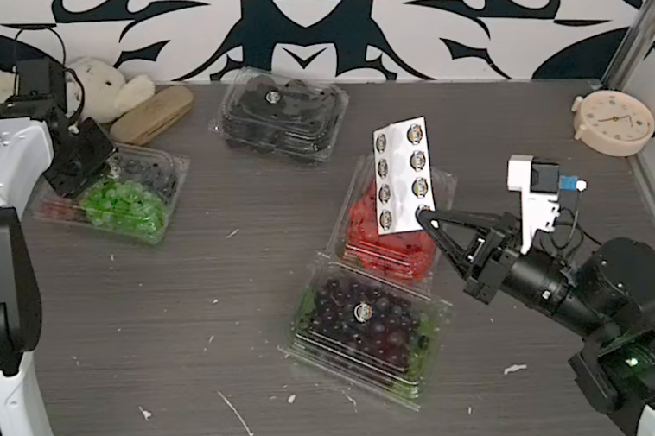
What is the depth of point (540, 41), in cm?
120.5
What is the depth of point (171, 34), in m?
1.187
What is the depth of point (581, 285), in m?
0.590
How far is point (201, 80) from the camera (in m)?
1.257
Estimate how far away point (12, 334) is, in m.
0.533
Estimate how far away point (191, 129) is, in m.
1.169
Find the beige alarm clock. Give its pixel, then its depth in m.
(607, 123), 1.139 m
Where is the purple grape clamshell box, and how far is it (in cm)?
(382, 337), 84.2 cm
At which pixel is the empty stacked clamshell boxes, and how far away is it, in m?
(264, 106), 1.090 m
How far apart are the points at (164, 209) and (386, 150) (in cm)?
40.2
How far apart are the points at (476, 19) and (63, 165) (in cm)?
76.2
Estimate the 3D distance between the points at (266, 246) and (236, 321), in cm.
12.9
